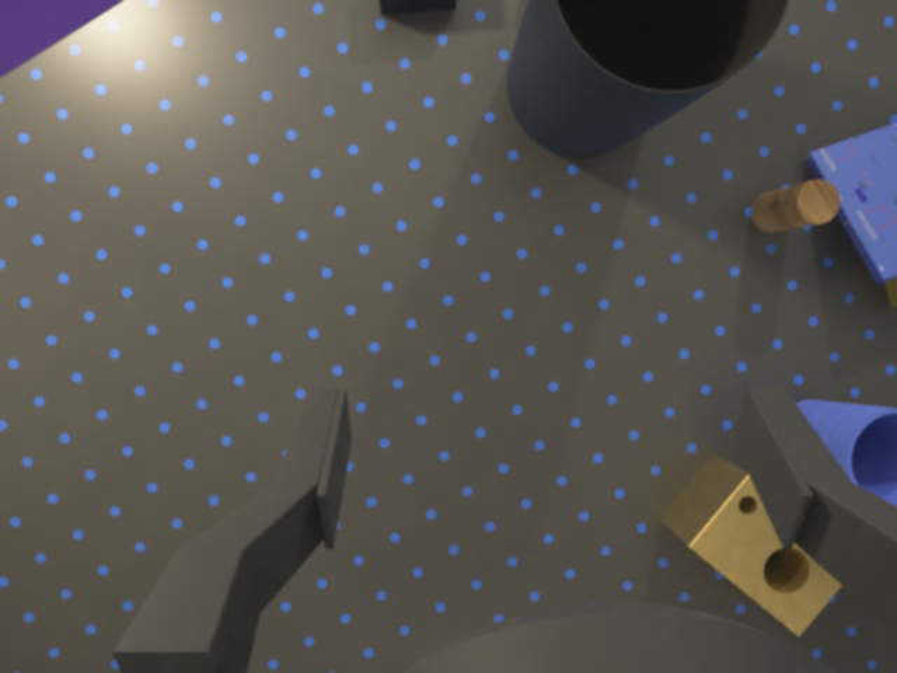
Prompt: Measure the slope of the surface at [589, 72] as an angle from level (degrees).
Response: Approx. 90°

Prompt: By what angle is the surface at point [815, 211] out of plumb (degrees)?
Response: Approx. 90°

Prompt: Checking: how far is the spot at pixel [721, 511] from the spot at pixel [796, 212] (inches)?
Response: Approx. 8.9 in

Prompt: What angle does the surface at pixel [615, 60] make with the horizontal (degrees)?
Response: Approx. 0°

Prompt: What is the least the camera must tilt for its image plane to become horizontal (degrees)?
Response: Approx. 4°

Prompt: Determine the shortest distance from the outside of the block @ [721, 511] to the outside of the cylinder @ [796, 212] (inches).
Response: Approx. 7.4 in

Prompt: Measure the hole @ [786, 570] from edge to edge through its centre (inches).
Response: Approx. 1.4 in

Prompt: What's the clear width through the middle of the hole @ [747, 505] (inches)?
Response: Approx. 0.6 in

